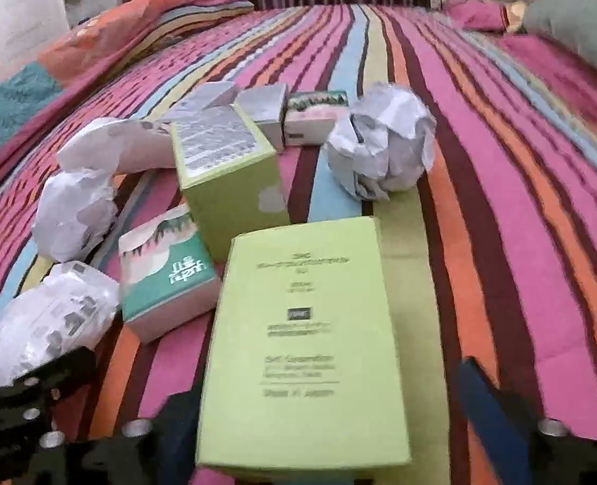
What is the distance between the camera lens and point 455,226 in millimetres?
179

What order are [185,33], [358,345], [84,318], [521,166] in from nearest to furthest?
[358,345] → [84,318] → [521,166] → [185,33]

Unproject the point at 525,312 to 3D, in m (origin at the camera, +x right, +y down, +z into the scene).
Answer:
(0.113, 0.033, 0.133)

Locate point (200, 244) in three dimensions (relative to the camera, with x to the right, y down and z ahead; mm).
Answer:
(-51, 0, 164)

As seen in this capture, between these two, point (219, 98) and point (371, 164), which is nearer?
point (371, 164)

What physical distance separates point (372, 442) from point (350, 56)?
504 millimetres

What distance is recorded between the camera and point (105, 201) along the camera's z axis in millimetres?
199

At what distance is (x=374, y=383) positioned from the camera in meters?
0.08

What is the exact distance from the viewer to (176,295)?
0.14m

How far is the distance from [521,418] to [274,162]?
0.470 feet

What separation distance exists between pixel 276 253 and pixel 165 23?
3.339 feet

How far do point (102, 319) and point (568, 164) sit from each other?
36.3cm

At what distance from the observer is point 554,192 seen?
190 mm

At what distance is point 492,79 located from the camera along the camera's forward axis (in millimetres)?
368

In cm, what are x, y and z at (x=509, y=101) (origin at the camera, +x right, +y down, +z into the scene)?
(24.6, -18.0, 31.2)

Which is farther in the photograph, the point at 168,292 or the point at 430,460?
the point at 168,292

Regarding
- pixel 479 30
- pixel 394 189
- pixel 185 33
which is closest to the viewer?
pixel 394 189

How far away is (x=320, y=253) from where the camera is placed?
114mm

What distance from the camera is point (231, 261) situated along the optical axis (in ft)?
0.39

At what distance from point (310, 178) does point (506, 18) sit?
2.867 feet

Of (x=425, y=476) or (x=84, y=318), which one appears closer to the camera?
(x=425, y=476)

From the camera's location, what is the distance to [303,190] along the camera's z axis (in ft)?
0.71

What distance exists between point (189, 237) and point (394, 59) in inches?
16.44
